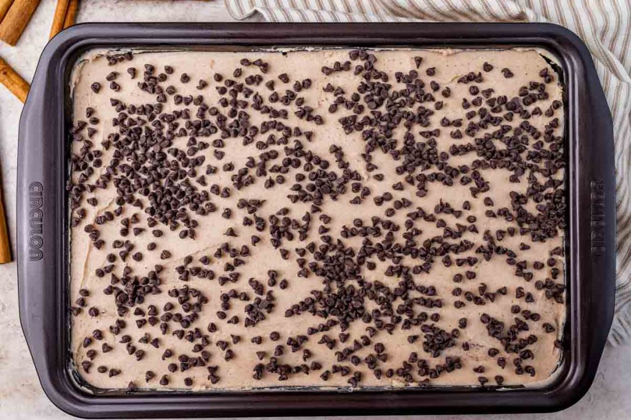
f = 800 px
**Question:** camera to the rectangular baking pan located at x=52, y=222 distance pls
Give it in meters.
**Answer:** 0.527 m

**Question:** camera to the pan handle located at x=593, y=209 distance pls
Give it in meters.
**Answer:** 0.531 m

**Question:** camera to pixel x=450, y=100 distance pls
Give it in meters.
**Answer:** 0.537 m

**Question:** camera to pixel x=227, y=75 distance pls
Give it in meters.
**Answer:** 0.536 m

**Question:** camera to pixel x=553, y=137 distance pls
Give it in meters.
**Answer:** 0.535 m

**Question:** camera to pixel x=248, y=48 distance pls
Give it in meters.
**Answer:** 0.535 m

